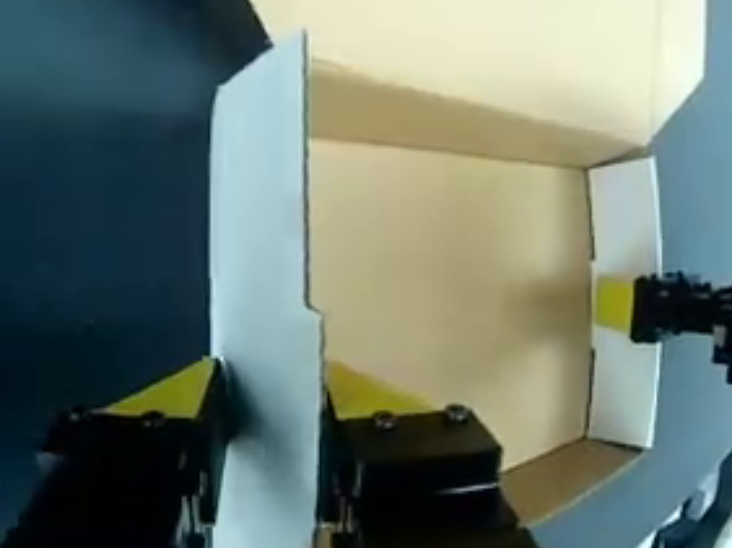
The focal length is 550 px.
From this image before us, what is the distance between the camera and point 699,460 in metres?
0.388

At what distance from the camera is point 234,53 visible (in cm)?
16.0

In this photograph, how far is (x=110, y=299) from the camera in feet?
0.465

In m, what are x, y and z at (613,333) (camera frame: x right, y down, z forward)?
(0.124, 0.034, 0.254)

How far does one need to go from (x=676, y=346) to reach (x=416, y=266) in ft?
0.804

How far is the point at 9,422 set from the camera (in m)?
0.126

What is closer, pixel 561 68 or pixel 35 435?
pixel 35 435

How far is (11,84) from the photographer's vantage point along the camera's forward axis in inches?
4.81

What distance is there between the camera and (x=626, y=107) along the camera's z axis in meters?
0.206

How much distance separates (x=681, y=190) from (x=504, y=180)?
199mm

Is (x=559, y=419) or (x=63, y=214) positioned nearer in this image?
(x=63, y=214)

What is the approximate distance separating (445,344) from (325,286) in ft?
0.191

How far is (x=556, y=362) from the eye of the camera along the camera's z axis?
0.252 meters

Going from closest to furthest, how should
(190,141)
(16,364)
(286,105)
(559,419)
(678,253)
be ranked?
1. (286,105)
2. (16,364)
3. (190,141)
4. (559,419)
5. (678,253)

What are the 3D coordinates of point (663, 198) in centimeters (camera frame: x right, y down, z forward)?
(19.6, -3.9, 31.9)

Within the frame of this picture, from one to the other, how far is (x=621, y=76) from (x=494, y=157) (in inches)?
2.54

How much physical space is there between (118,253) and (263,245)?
6.8 centimetres

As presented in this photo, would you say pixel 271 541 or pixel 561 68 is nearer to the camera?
pixel 271 541

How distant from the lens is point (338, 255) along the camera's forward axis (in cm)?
18.5

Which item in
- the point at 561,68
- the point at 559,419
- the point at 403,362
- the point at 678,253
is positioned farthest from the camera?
the point at 678,253

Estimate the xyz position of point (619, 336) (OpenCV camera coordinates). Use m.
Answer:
(0.126, 0.035, 0.252)

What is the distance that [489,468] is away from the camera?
3.20 inches

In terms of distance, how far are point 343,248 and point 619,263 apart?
5.92 inches
